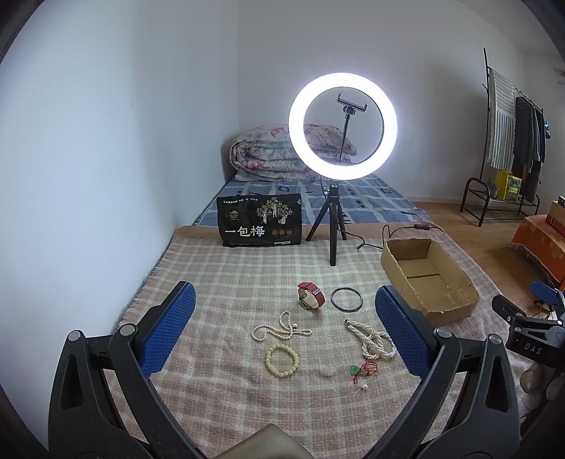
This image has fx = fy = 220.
**Guess how far the tripod at [333, 226] is from the lens.**
55.3 cm

**I'd like the distance from the camera to the folded quilt at [279, 151].**
120.4 cm

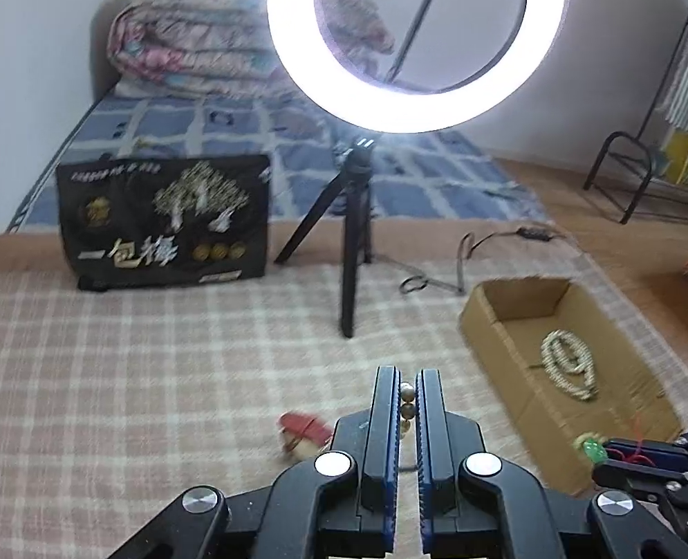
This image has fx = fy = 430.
**Guess how far the checked blanket at [93, 389] is from the lens.**
33.6 cm

**I'd like the distance from the camera to the spot at [665, 289].**
131.6 cm

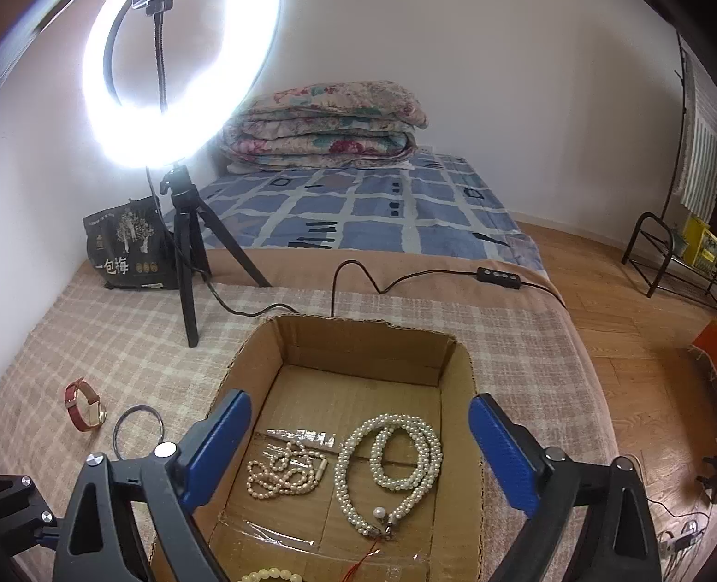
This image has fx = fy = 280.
**Guess how far the black bag at [125, 245] is from the lens.**
34.0 cm

**I'd like the distance from the camera to the spot at [552, 208].**
129.9 cm

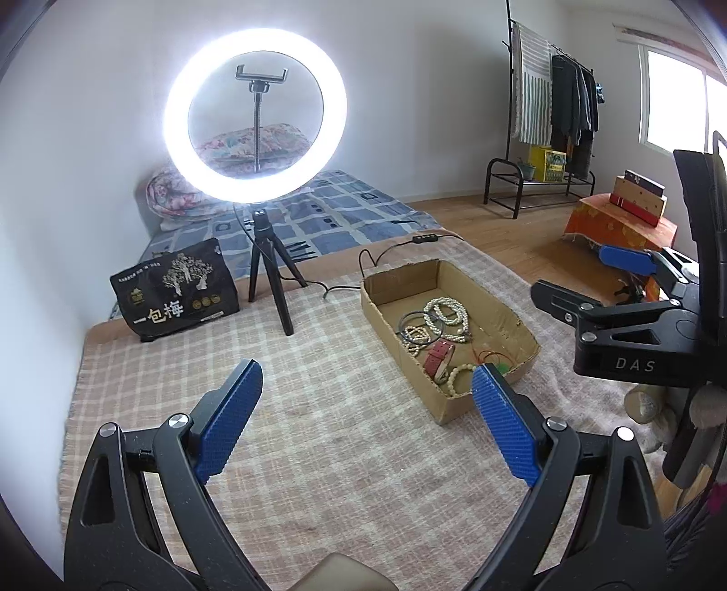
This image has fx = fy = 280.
**Guess how far the spot at [485, 228] is from the lens.**
158.0 cm

**I'd like the distance from the camera to the spot at [559, 266].**
121.1 cm

